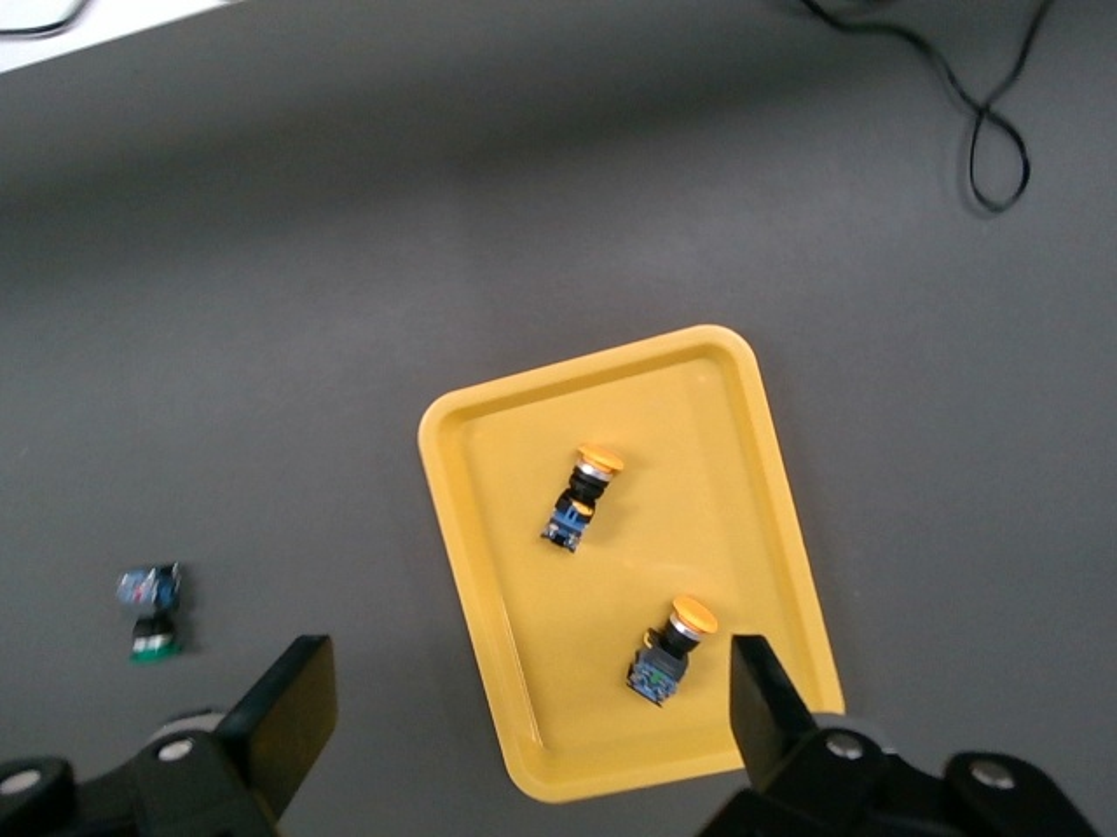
<question>Does a 10 cm opening suffice to grasp the yellow tray located at (695, 518) across its width?</question>
<answer>No</answer>
<question>How far is the yellow tray located at (695, 518) from where the picture was taken? Measure in centimetres. Tell me briefly.</question>
<answer>Maybe 53.5 cm.</answer>
